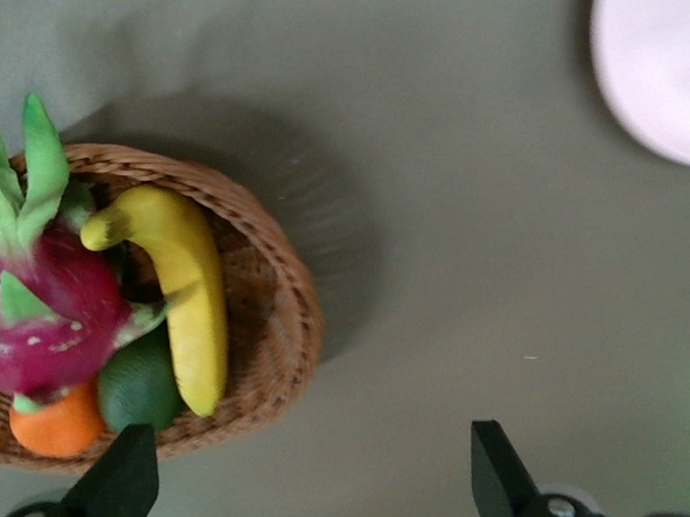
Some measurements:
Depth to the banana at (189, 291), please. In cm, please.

34.9

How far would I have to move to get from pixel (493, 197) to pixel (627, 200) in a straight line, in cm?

8.9

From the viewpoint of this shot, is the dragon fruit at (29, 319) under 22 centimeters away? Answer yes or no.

No.

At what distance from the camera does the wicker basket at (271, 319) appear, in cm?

40.1

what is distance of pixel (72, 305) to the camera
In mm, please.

307

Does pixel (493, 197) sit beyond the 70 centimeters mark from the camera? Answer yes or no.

No.

